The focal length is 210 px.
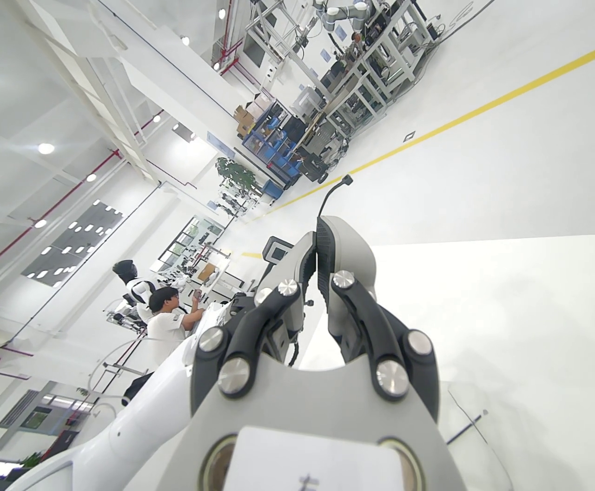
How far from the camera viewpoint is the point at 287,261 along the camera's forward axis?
0.341ft

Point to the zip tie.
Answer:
(345, 180)

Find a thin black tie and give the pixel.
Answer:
(325, 201)

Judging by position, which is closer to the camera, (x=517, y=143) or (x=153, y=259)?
(x=517, y=143)

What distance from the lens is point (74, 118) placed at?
15.465 feet

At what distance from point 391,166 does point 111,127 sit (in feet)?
22.580

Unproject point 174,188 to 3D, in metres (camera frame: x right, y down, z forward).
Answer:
(-4.318, -1.276, 6.292)

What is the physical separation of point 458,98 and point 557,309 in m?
2.537

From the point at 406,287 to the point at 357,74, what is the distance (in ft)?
12.889

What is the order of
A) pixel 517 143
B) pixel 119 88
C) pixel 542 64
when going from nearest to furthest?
pixel 517 143 < pixel 542 64 < pixel 119 88

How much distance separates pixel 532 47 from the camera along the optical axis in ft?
5.441

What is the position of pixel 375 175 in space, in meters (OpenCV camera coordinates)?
(0.705, -0.635, 2.435)

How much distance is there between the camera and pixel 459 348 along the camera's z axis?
31.9 centimetres

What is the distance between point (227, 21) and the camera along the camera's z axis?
524.5 cm

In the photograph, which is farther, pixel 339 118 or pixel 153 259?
pixel 153 259

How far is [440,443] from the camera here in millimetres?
47

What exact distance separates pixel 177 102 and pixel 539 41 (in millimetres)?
5495

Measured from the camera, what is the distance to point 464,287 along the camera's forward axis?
14.52 inches

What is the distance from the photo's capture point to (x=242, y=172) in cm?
557.5
